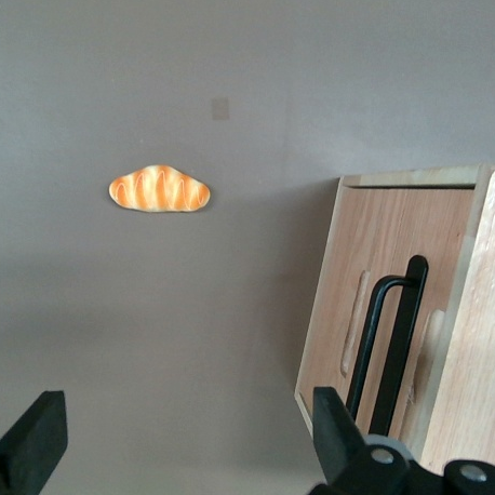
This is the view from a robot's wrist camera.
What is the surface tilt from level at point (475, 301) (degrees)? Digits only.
1

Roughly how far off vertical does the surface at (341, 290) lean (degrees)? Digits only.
0

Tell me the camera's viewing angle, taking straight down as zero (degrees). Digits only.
10

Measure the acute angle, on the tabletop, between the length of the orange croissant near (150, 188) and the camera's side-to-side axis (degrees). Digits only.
1

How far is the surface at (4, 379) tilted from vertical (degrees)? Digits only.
90

